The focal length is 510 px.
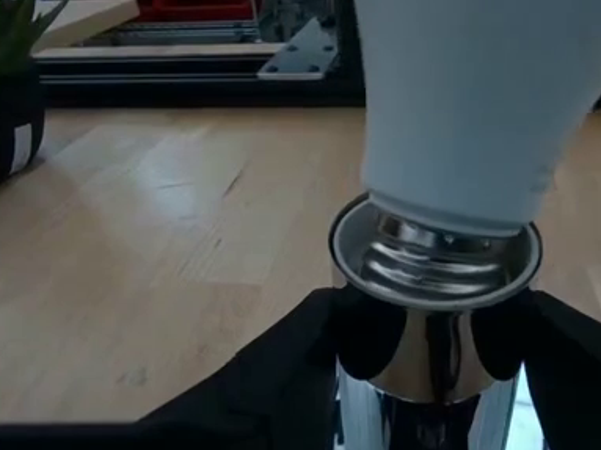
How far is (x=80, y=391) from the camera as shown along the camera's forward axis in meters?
0.178

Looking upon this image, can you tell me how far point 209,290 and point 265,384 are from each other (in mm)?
149

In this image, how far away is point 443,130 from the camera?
2.67 inches

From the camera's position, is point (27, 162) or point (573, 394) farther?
point (27, 162)

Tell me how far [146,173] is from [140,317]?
127 millimetres

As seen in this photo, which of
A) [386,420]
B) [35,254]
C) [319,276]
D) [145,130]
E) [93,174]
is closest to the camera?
[386,420]

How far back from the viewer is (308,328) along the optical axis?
3.35 inches

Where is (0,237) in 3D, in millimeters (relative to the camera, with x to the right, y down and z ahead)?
(-141, 6, 268)

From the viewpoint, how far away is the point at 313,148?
31.6 cm

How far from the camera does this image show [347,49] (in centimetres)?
35.6

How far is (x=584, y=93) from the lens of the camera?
2.48 inches

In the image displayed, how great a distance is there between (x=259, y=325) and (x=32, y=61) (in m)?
0.221

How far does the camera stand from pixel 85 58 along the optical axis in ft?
1.462

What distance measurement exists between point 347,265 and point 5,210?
0.846 ft

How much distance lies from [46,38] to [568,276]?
677 millimetres

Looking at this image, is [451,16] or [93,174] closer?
[451,16]

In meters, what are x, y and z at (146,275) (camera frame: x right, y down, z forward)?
(-0.064, 0.021, 0.228)

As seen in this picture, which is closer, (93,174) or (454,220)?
(454,220)

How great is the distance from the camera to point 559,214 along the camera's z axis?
0.225 m

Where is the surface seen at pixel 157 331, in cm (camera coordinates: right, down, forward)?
(-5.1, 3.9, 19.7)

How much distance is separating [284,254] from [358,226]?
0.137 m

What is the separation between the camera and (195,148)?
0.333 m

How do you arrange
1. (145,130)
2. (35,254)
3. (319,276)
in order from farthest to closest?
(145,130) → (35,254) → (319,276)
